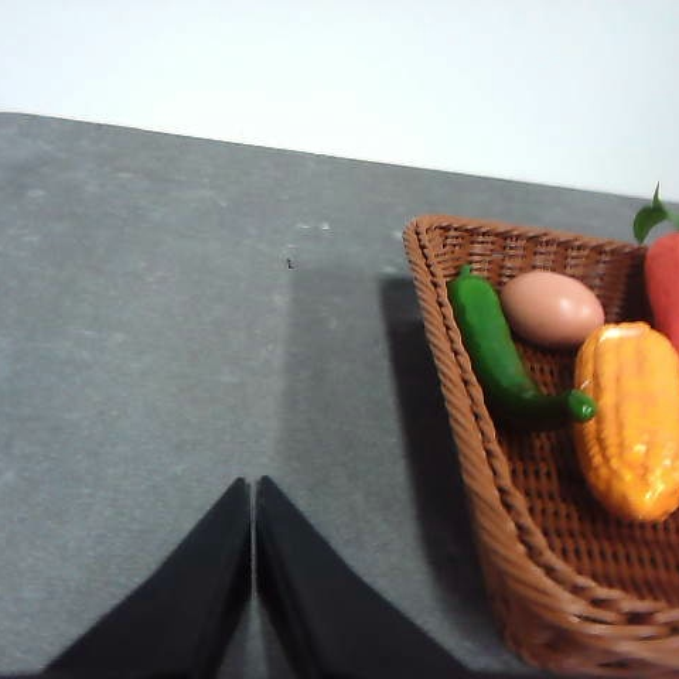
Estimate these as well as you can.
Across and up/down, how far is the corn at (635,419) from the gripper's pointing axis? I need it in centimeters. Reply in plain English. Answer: To center the corn at (635,419) on the tool axis, the gripper moves 15.8 centimeters right and 5.4 centimeters down.
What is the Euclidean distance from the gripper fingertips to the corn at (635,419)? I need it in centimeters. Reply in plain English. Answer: The fingertips are 21.5 centimeters from the corn at (635,419).
